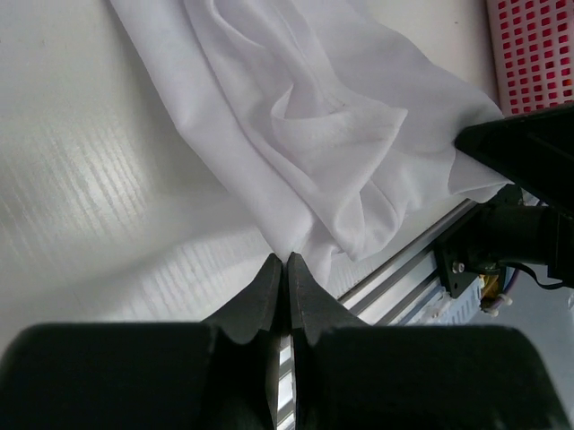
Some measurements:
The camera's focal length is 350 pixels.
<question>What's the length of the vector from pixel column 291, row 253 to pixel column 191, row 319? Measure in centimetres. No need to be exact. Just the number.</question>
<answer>10</answer>
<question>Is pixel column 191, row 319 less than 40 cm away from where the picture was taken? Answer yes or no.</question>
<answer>yes</answer>
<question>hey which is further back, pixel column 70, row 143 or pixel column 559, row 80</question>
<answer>pixel column 559, row 80</answer>
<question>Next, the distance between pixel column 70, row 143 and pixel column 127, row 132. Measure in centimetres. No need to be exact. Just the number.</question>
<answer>3</answer>
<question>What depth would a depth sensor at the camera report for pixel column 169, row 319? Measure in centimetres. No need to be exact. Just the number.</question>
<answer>21</answer>
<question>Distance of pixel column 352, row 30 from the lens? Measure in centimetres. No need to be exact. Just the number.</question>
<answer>22</answer>
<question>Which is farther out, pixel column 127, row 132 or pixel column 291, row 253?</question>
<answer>pixel column 127, row 132</answer>
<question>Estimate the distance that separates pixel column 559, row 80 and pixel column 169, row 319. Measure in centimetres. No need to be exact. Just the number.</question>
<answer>43</answer>
